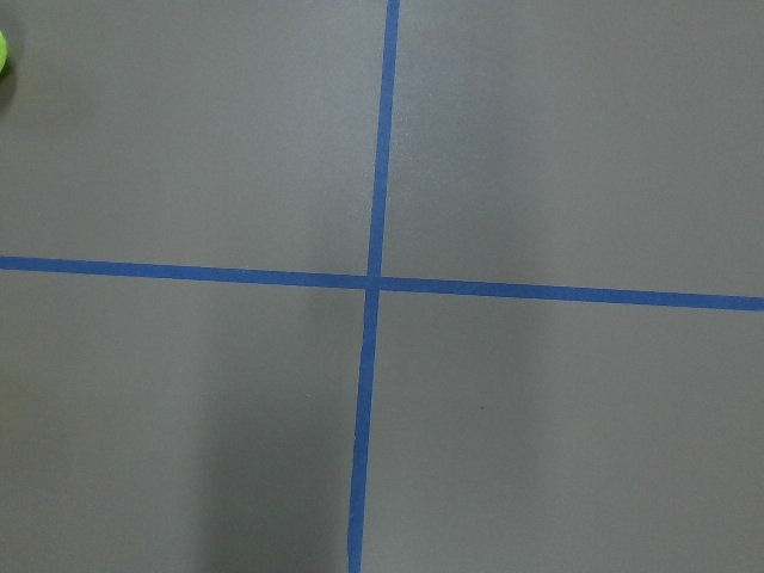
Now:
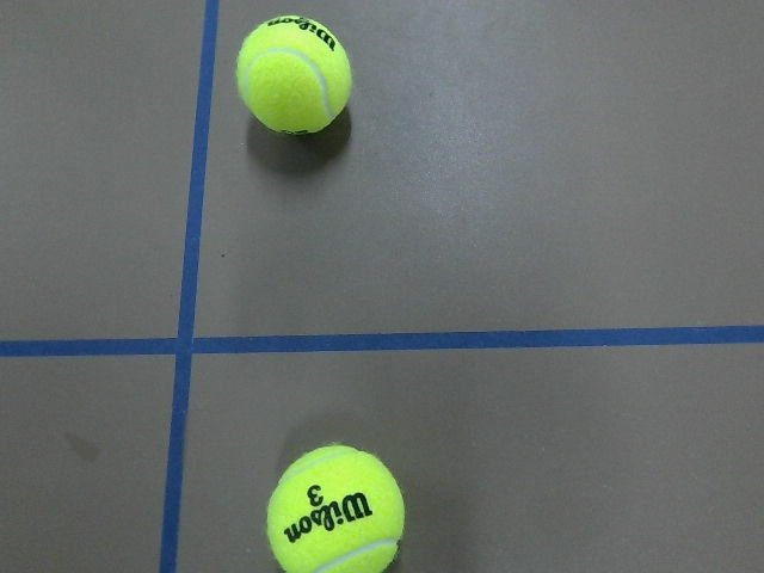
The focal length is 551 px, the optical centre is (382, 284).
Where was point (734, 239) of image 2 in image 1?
[294, 203]
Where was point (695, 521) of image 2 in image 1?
[210, 419]
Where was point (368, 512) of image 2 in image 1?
out of view
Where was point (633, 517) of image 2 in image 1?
[163, 413]
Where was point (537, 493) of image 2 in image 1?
[94, 389]
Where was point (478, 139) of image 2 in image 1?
[112, 106]
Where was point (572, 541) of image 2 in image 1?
[112, 428]
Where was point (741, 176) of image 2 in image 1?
[313, 153]
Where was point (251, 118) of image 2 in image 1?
out of view
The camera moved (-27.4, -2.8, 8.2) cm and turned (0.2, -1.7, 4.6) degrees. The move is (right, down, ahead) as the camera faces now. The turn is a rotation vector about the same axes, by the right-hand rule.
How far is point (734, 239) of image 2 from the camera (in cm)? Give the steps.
Match in image 1: (294, 203)
Lens distortion: small
Corrected for the turn = (294, 203) rotated by (-0.2, 1.7, -4.6) degrees = (305, 212)
Parallax in x = 305 − 734 = -429 px
Pixels from centre = 305 − 382 = -77 px
Depth = (focal length × move right − pixels from centre × move ahead) ÷ parallax = (551 × (-27.4) − (-77) × 8.2) ÷ (-429) = (-15097.4 − (-631.4)) ÷ (-429) = -14466 ÷ (-429) = 33.7 cm
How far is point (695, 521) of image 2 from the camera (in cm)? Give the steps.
Match in image 1: (210, 419)
Lens distortion: small
Corrected for the turn = (210, 419) rotated by (-0.2, 1.7, -4.6) degrees = (239, 432)
Parallax in x = 239 − 695 = -456 px
Pixels from centre = 239 − 382 = -143 px
Depth = (focal length × move right − pixels from centre × move ahead) ÷ parallax = (551 × (-27.4) − (-143) × 8.2) ÷ (-456) = (-15097.4 − (-1172.6)) ÷ (-456) = -13924.8 ÷ (-456) = 30.5 cm
